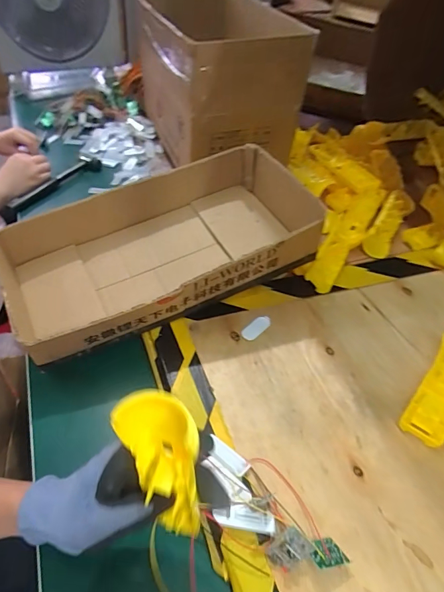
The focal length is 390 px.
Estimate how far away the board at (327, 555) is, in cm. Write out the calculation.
Edge pixels: (311, 559), (349, 560)
Real span ≈ 3.3 cm
Apparent span = sqrt((349 - 311)^2 + (560 - 559)^2) = 38 px
Depth = focal length * real span / apparent span = 390 * 3.3 / 38 = 33.9 cm
